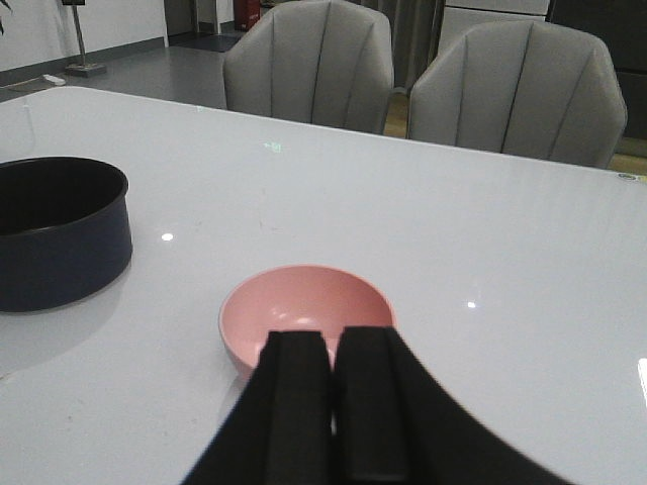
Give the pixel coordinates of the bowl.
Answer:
[302, 302]

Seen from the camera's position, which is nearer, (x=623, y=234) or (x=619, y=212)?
(x=623, y=234)

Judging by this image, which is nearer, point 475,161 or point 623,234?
point 623,234

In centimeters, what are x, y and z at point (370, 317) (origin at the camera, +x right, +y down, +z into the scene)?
(4.2, 7.3, 41.7)

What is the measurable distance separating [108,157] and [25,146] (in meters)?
0.140

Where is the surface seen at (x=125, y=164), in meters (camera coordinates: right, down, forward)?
(-0.293, -0.100, 0.751)

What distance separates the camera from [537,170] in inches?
31.92

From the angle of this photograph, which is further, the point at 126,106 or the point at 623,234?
the point at 126,106

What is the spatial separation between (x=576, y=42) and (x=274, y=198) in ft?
2.968

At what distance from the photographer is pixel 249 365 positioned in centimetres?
33.1

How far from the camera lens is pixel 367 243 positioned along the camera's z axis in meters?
0.590

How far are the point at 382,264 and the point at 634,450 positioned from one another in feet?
0.907

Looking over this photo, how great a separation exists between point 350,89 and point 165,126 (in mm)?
610

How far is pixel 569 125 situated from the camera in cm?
116.0

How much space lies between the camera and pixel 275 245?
57.5cm

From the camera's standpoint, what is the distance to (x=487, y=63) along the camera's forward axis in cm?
122.4

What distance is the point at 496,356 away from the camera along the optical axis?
1.432 feet

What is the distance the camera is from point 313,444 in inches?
3.05
